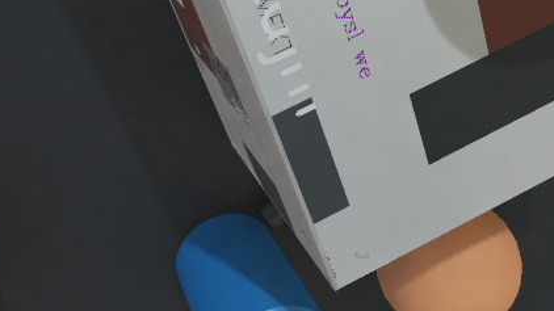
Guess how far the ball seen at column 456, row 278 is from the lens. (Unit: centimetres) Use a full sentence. The distance between the lens and the ball seen at column 456, row 278 is 20.8 centimetres.
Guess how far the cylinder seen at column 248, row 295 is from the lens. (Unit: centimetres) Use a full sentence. The distance between the lens and the cylinder seen at column 248, row 295 is 18.5 centimetres.
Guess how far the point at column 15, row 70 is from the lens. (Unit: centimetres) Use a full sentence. The distance between the lens and the point at column 15, row 70 is 17.9 centimetres.
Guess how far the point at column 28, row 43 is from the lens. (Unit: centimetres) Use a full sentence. The distance between the lens and the point at column 28, row 43 is 17.8 centimetres.
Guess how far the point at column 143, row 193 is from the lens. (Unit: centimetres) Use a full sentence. The distance between the lens and the point at column 143, row 193 is 20.7 centimetres.
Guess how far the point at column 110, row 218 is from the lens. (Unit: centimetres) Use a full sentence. The distance between the lens and the point at column 110, row 218 is 20.7 centimetres.
